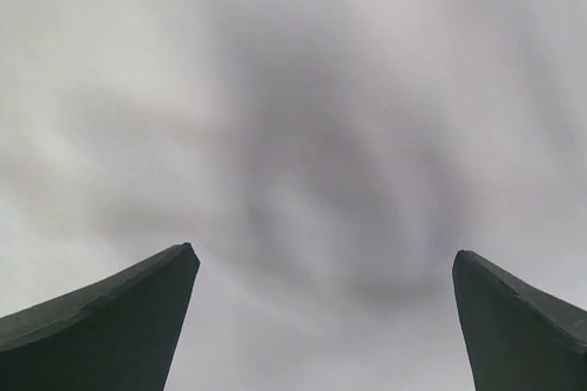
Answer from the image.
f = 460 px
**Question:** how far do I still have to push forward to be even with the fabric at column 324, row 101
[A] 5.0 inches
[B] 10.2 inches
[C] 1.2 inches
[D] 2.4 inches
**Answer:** D

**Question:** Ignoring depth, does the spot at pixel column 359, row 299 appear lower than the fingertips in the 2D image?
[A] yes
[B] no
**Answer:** A

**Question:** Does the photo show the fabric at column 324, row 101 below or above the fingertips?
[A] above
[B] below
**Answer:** A

